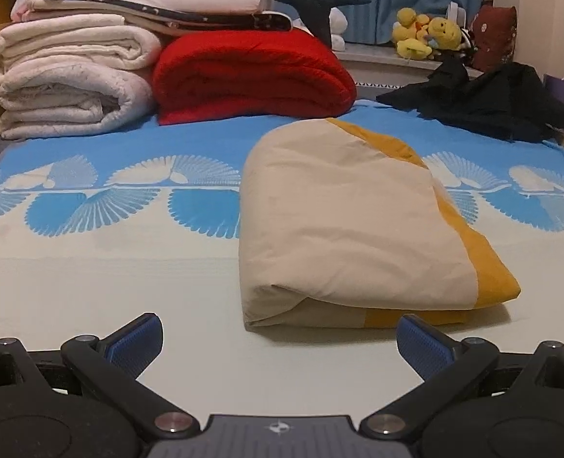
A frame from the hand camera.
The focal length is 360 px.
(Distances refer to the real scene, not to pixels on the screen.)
what is distance between the spot at pixel [507, 46] and the spot at pixel [209, 186]
Round it.
Answer:
163 centimetres
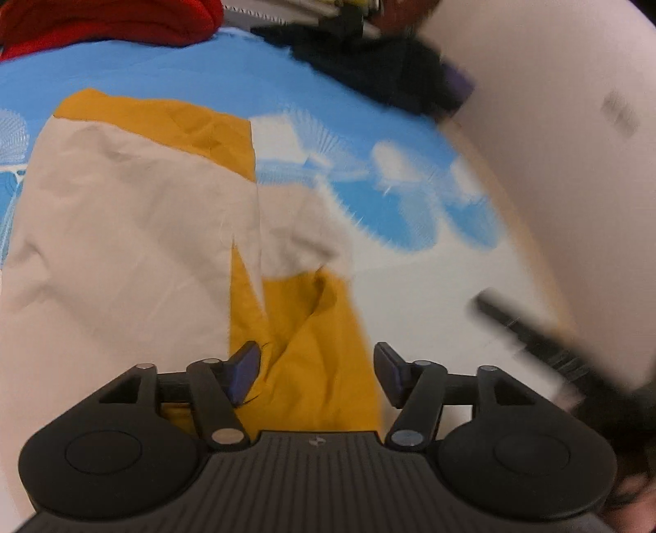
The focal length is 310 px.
what is distance between the spot at pixel [193, 60] and the spot at pixel [144, 401]
Round it.
Answer:
72 centimetres
